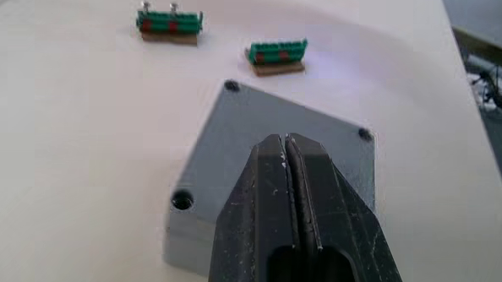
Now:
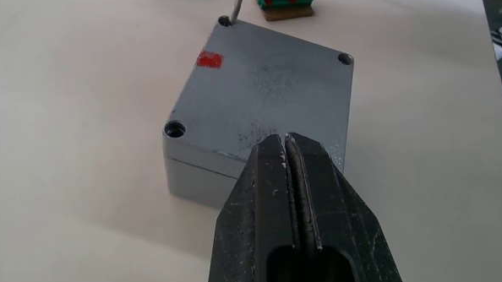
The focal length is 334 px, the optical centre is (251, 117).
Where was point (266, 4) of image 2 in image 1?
[257, 60]
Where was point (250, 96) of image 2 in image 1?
hidden
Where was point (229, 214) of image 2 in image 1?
on the gripper
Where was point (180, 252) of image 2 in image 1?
out of view
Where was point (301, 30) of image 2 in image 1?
[292, 86]
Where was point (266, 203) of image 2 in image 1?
on the gripper
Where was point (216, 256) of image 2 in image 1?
on the gripper
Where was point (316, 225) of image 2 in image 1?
on the gripper
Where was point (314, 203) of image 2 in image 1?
on the gripper
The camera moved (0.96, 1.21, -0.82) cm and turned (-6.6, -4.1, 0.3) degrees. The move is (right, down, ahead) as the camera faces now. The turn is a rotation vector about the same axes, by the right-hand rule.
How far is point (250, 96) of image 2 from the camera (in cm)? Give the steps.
Same point in image 1: hidden, so can't triangulate
Depth ≈ 12.3 cm
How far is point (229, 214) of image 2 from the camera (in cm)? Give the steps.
Same point in image 1: it moves with the camera, so can't triangulate
Depth ≈ 6.4 cm
